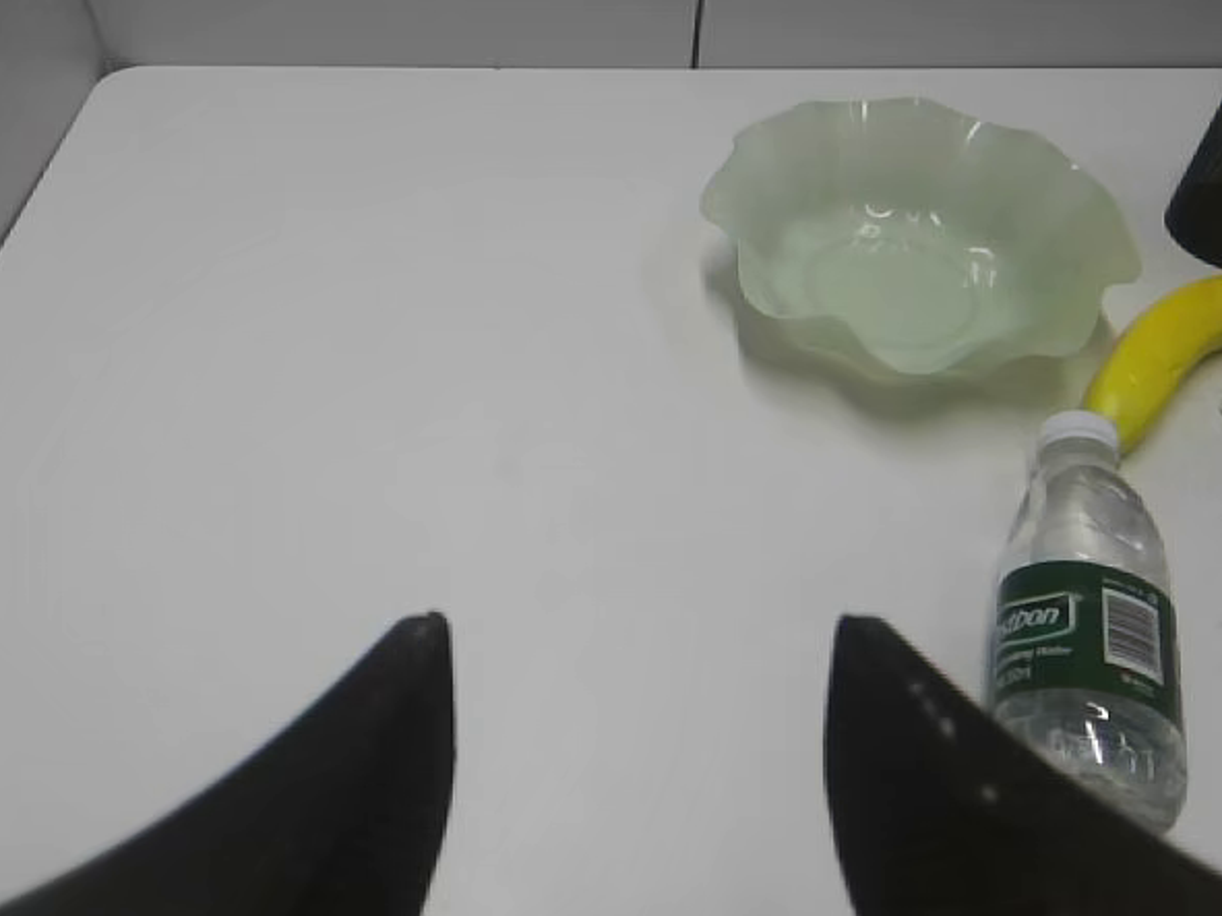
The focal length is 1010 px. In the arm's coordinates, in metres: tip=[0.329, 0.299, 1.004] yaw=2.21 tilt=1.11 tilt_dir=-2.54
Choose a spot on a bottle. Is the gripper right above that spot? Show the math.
Bottle: at (1090, 608)
Spot straight below the gripper: below the picture
Offset right in the picture ≈ 0.171 m
Offset up in the picture ≈ 0.132 m
Picture right, in the arm's axes = (cos(yaw), sin(yaw)) = (cos(2.21), sin(2.21)) = (-0.597, 0.803)
Picture up, in the arm's axes = (-sin(yaw), cos(yaw)) = (-0.803, -0.597)
Move = offset right × picture right + offset up × picture up = 0.171 × (-0.597, 0.803) + 0.132 × (-0.803, -0.597) = (-0.208, 0.059) m
Target = tip + move = (0.329, 0.299) + (-0.208, 0.059) = (0.121, 0.358) m
Distance to move = √((-0.208)² + 0.059²) = 0.216 m
Lined up (within 0.02 m)? 0.216 ≥ 0.02, so no
